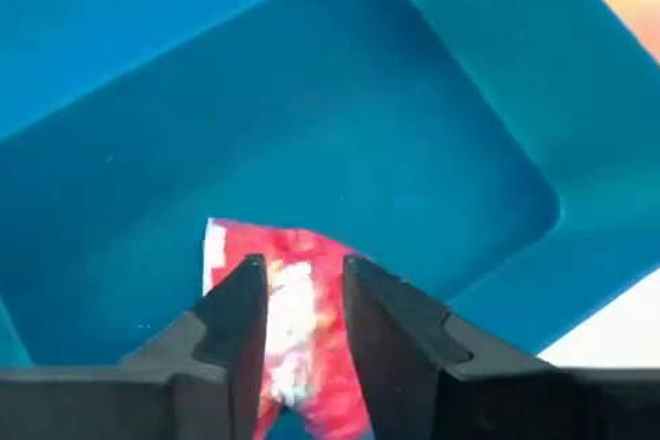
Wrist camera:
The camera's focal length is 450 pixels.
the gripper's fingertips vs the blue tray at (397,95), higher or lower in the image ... lower
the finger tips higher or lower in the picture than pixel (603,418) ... higher
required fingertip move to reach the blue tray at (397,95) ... right 5.2 centimetres / up 2.7 centimetres / forward 11.7 centimetres
